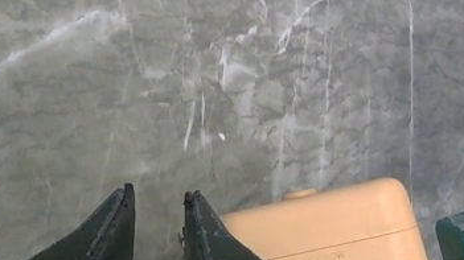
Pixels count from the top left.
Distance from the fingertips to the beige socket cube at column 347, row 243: 0.05 m.
